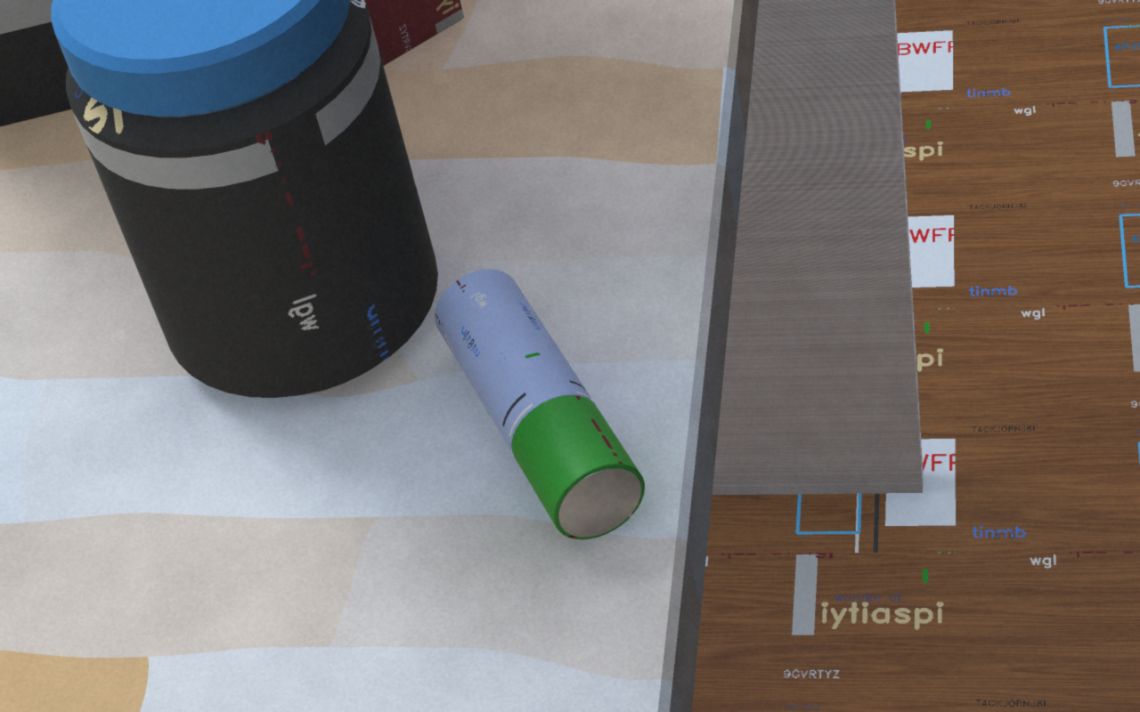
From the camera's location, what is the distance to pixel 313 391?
49.5cm

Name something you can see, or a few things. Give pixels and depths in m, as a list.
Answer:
- battery [539,406]: 0.461 m

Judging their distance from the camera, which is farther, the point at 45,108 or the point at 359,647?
the point at 45,108

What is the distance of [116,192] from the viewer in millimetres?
466

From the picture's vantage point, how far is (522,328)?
1.571ft

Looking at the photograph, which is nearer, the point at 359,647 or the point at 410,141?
the point at 359,647

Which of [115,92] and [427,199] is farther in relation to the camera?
[427,199]

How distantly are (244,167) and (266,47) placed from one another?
0.027 metres

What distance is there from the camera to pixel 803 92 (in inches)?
53.92

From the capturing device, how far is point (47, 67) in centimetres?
58.4

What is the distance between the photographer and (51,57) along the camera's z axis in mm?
582

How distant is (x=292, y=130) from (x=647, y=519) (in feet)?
0.363

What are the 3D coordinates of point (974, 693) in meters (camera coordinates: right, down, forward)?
(0.281, 0.235, 1.503)

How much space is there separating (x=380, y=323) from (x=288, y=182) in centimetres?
5.0

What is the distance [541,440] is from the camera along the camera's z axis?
45.6 centimetres

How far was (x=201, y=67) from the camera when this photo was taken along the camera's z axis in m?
0.432

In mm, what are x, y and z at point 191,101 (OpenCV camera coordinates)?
(-76, -52, 438)

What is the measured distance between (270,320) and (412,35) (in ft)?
0.450
